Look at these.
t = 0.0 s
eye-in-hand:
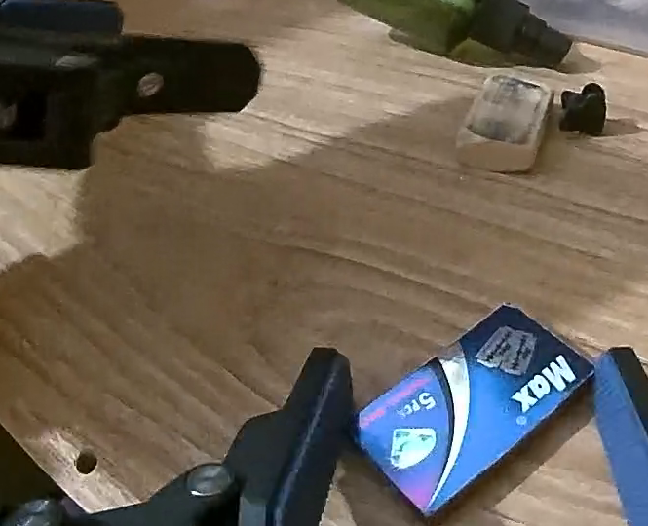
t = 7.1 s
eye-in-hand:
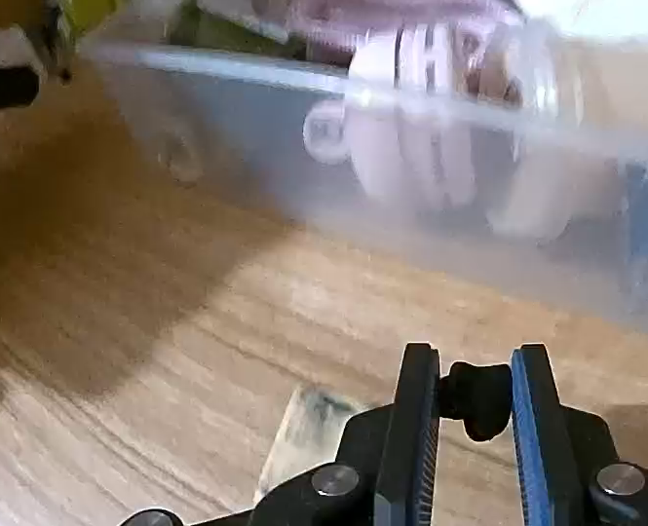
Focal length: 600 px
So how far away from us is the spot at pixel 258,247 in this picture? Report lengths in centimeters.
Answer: About 22.7 centimeters.
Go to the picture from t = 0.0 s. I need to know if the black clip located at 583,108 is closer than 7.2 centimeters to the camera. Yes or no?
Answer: No.
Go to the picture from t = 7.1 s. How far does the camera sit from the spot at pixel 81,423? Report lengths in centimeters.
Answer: About 19.4 centimeters.
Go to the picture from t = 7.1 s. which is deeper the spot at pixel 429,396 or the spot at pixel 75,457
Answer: The spot at pixel 75,457.
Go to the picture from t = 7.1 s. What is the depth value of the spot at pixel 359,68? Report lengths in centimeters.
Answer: About 18.1 centimeters.
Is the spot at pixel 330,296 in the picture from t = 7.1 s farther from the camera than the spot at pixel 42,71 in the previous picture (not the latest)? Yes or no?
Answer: Yes.
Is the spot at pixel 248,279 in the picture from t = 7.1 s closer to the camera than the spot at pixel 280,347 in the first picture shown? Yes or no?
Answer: No.
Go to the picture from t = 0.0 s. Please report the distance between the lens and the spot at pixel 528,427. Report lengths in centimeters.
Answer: About 11.0 centimeters.
